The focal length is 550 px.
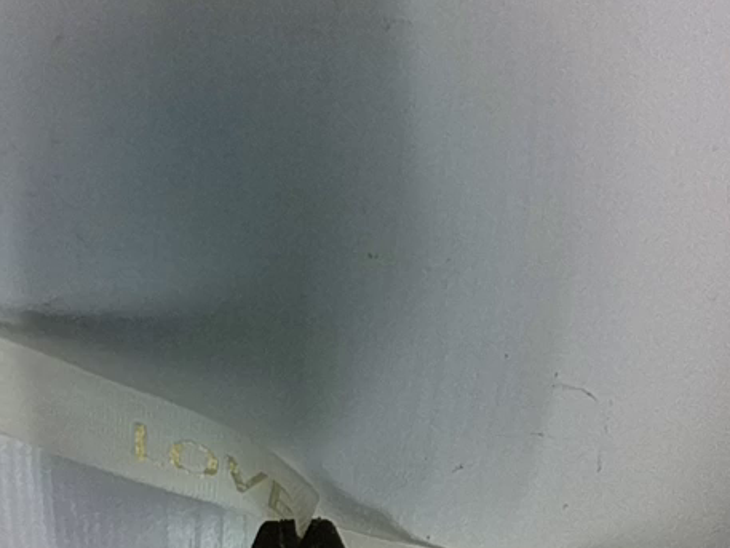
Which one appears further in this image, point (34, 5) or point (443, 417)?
point (443, 417)

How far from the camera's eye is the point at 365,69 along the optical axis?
0.316ft

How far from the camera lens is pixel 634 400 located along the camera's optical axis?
0.122m

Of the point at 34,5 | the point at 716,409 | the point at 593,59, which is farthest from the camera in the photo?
the point at 716,409

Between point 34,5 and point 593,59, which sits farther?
point 593,59

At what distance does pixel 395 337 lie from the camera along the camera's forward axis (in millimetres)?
106

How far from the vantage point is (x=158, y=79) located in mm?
89

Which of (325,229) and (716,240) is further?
(716,240)

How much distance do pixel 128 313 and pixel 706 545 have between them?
18.2 cm

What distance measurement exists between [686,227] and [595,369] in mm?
41

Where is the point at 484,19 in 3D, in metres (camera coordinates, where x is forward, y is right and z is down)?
(0.100, 0.025, -0.050)

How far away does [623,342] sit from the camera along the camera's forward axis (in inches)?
4.65

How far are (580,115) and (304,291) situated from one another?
68 mm

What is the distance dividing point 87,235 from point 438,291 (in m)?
0.067

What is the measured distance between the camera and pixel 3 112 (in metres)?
0.083

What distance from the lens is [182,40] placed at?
89 millimetres

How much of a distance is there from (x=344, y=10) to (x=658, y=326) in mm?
99

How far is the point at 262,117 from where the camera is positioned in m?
0.094

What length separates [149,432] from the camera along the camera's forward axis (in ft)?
0.324

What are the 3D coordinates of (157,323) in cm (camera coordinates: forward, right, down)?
(9.6, -3.8, 0.9)

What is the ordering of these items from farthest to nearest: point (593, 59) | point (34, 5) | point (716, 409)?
point (716, 409)
point (593, 59)
point (34, 5)

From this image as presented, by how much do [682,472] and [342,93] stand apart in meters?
0.133

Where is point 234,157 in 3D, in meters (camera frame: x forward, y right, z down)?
(0.094, -0.023, -0.021)
